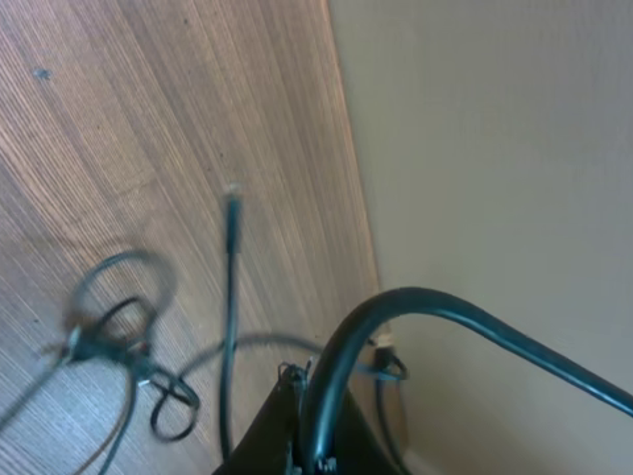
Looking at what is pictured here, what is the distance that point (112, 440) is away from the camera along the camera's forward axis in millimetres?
443

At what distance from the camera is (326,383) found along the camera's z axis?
7.5 centimetres

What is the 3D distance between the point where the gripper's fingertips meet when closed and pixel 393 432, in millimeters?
984

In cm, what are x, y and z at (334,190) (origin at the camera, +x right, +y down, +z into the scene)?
(2.5, -6.6, 60.2)

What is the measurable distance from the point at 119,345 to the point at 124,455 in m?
0.136

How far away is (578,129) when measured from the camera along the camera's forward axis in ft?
1.330

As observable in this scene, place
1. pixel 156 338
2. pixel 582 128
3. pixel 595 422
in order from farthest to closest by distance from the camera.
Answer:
pixel 595 422
pixel 156 338
pixel 582 128

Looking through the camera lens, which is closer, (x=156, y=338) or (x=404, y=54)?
(x=156, y=338)

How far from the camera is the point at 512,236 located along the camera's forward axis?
0.524m

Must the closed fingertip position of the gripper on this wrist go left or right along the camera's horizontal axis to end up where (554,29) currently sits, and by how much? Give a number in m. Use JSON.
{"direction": "right", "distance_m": 0.210}

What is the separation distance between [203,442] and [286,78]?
1.506 ft

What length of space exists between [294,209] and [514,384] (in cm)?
45.5

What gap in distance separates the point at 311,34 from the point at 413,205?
261 mm

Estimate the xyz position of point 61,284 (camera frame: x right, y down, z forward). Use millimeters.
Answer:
(-221, 40, 367)

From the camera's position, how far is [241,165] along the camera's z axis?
476mm

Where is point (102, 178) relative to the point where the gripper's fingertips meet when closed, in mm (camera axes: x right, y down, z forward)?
(-186, -85, 275)

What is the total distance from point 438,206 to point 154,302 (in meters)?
0.373

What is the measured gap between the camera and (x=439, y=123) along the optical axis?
50.2 cm

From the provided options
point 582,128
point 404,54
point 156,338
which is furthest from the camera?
point 404,54

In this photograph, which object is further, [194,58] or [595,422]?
[595,422]

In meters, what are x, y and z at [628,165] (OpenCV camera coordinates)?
(0.290, -0.067, 0.394)

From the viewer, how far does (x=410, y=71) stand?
0.489 metres

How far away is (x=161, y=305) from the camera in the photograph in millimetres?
446

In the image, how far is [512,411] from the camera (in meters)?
0.719

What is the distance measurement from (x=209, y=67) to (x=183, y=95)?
3.9 cm

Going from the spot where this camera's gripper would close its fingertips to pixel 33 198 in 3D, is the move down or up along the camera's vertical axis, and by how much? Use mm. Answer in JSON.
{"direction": "up", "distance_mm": 65}

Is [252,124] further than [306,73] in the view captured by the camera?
No
